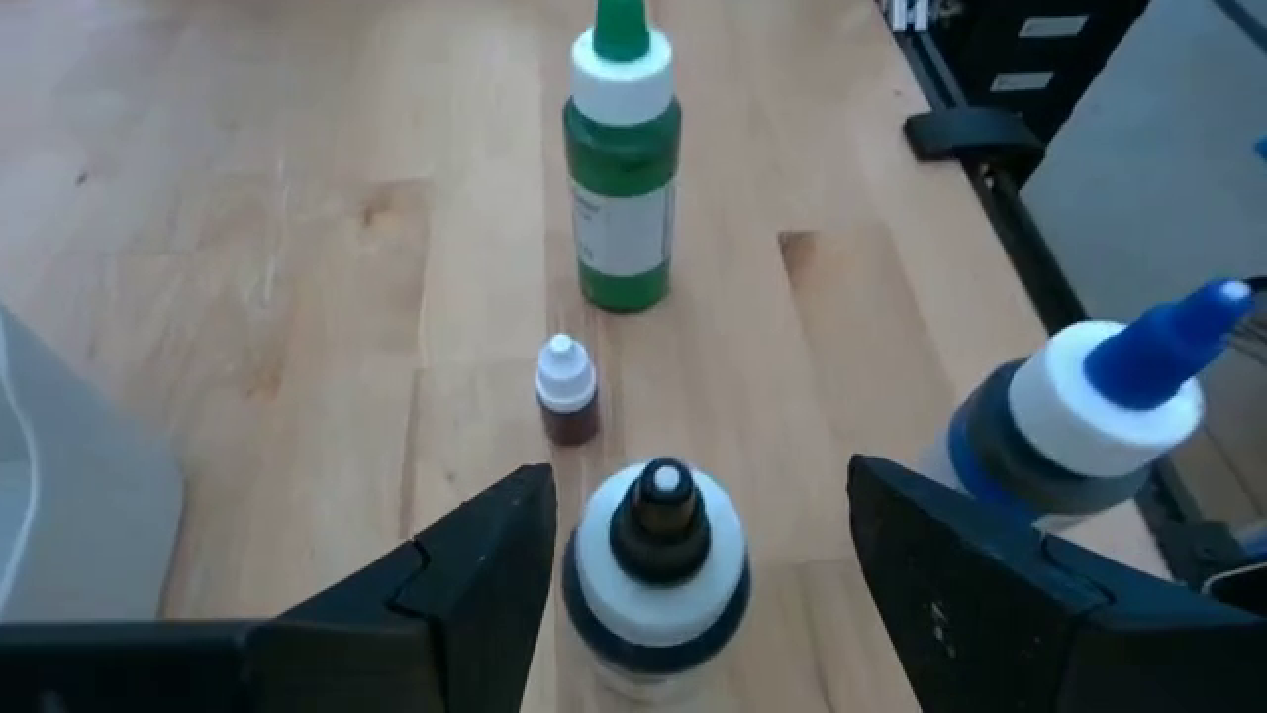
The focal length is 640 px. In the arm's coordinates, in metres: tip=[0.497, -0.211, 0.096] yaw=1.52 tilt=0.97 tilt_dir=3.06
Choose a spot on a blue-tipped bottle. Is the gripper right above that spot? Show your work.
Blue-tipped bottle: at (1109, 405)
Spot straight below the gripper: (660, 612)
Offset right in the picture ≈ 0.072 m
Offset up in the picture ≈ 0.011 m
Picture right, in the arm's axes = (cos(yaw), sin(yaw)) = (cos(1.52), sin(1.52)) = (0.051, 0.999)
Picture up, in the arm's axes = (-sin(yaw), cos(yaw)) = (-0.999, 0.051)
Move = offset right × picture right + offset up × picture up = 0.072 × (0.051, 0.999) + 0.011 × (-0.999, 0.051) = (-0.007, 0.072) m
Target = tip + move = (0.497, -0.211) + (-0.007, 0.072) = (0.490, -0.139) m
Distance to move = √((-0.007)² + 0.072²) = 0.072 m
Lined up (within 0.02 m)? 0.072 ≥ 0.02, so no
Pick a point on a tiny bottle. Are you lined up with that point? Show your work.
Tiny bottle: at (569, 389)
Spot straight below the gripper: (660, 612)
Offset right in the picture ≈ -0.028 m
Offset up in the picture ≈ 0.052 m
Picture right, in the arm's axes = (cos(yaw), sin(yaw)) = (cos(1.52), sin(1.52)) = (0.051, 0.999)
Picture up, in the arm's axes = (-sin(yaw), cos(yaw)) = (-0.999, 0.051)
Move = offset right × picture right + offset up × picture up = -0.028 × (0.051, 0.999) + 0.052 × (-0.999, 0.051) = (-0.053, -0.025) m
Target = tip + move = (0.497, -0.211) + (-0.053, -0.025) = (0.444, -0.236) m
Distance to move = √((-0.053)² + (-0.025)²) = 0.059 m
Lined up (within 0.02 m)? 0.059 ≥ 0.02, so no
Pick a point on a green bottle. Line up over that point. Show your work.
Green bottle: at (624, 167)
Spot straight below the gripper: (660, 612)
Offset right in the picture ≈ -0.014 m
Offset up in the picture ≈ 0.099 m
Picture right, in the arm's axes = (cos(yaw), sin(yaw)) = (cos(1.52), sin(1.52)) = (0.051, 0.999)
Picture up, in the arm's axes = (-sin(yaw), cos(yaw)) = (-0.999, 0.051)
Move = offset right × picture right + offset up × picture up = -0.014 × (0.051, 0.999) + 0.099 × (-0.999, 0.051) = (-0.100, -0.009) m
Target = tip + move = (0.497, -0.211) + (-0.100, -0.009) = (0.397, -0.220) m
Distance to move = √((-0.100)² + (-0.009)²) = 0.100 m
Lined up before moving (within 0.02 m)? 0.100 ≥ 0.02, so no
